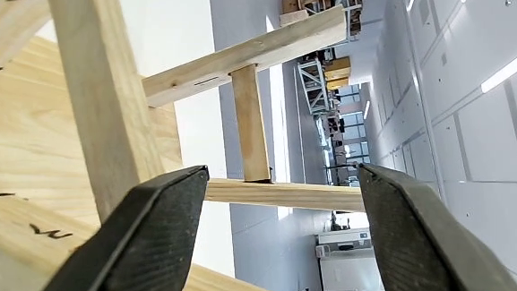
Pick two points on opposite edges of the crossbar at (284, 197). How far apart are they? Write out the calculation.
Physical size ≈ 2.1 cm
Edges: (284, 206), (286, 183)
Size in pixels = √((286 − 284)² + (206 − 183)²) = 23 px
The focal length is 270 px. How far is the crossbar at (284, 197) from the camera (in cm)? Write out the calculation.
Distance = focal length × physical size ÷ size in pixels = 270 × 2.1 ÷ 23 = 24.7 cm
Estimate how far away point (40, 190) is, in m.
0.186
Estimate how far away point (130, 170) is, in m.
0.097
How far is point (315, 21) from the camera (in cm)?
21.9
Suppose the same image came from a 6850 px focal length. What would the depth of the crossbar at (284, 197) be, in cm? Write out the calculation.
Distance = focal length × physical size ÷ size in pixels = 6850 × 2.1 ÷ 23 = 625.4 cm
